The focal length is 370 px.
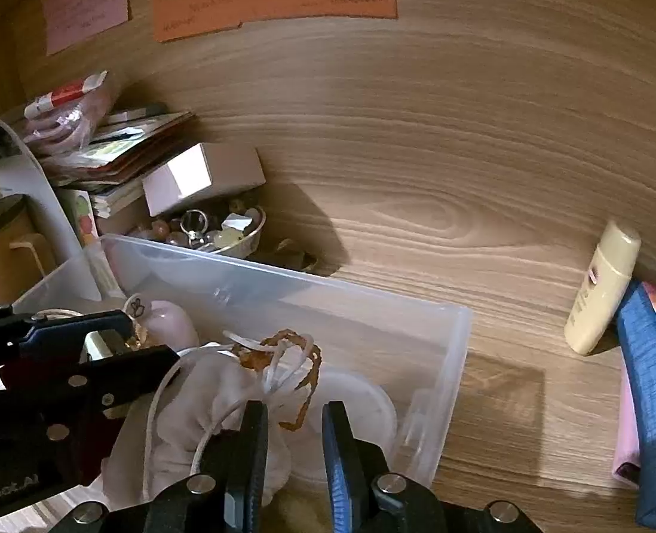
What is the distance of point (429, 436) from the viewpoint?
0.109 meters

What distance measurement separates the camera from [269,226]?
33.1 cm

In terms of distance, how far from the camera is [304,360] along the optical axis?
0.442ft

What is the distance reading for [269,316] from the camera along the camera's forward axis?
8.45 inches

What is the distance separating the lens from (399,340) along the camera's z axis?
181 mm

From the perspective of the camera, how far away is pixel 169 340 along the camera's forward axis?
0.199m

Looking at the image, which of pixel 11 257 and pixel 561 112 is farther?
pixel 11 257

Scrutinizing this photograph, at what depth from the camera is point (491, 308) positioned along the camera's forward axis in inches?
11.02

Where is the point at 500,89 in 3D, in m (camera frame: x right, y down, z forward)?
(0.118, -0.123, 0.211)

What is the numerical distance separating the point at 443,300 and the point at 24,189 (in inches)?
15.01

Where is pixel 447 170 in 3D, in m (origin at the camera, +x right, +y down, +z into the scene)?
(0.088, -0.072, 0.256)

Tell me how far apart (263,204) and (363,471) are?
0.896 ft

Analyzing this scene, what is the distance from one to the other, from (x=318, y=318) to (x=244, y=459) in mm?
119

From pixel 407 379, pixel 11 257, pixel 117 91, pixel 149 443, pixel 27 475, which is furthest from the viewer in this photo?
pixel 117 91

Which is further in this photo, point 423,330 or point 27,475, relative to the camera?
point 423,330

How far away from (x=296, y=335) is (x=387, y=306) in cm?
5.2

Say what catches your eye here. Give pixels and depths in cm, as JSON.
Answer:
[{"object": "cream bottle", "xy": [601, 291], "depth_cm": 20.3}, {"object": "bin", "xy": [434, 345], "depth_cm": 17.2}]

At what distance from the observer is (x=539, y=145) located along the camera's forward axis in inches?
8.61
